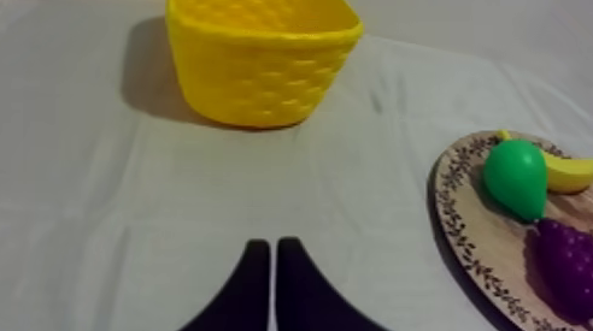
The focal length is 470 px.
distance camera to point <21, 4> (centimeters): 59.4
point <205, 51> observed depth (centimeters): 39.3
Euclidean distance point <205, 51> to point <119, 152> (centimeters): 12.1
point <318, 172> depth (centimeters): 44.0
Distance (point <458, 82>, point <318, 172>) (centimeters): 32.9
